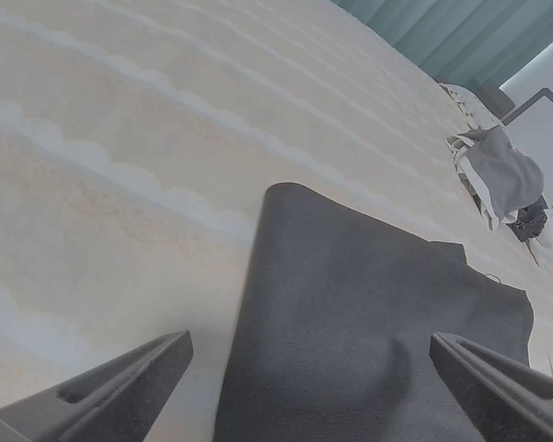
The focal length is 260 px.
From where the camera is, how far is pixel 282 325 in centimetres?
11.0

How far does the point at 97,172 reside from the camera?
10.9 cm

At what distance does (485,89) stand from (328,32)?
1.48m

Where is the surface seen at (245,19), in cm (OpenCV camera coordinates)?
(-4.5, -25.3, 27.7)

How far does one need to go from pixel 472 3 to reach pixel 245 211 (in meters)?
1.71

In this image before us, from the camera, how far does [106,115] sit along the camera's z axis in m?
0.12

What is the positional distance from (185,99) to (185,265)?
0.11 m

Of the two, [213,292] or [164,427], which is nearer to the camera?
[164,427]

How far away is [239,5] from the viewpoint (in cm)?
29.8

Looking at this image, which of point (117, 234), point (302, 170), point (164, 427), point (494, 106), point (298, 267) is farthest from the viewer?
point (494, 106)

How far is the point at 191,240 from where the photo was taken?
0.12 m

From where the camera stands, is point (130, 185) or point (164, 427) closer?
point (164, 427)

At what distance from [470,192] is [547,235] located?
12.62 inches

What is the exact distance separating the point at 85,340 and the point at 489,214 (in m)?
0.49

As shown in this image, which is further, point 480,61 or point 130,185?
point 480,61

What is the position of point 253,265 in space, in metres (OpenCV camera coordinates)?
(-0.011, 0.021, 0.124)

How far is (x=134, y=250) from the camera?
4.05 inches

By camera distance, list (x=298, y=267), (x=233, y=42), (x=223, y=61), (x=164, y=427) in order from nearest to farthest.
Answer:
(x=164, y=427), (x=298, y=267), (x=223, y=61), (x=233, y=42)

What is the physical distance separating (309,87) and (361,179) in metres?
0.12

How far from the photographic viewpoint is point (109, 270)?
9.4cm

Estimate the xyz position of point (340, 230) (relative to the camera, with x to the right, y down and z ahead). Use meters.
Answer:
(0.036, 0.005, 0.145)

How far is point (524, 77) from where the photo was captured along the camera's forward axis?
39.00 inches

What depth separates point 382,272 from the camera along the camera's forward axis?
0.479 ft
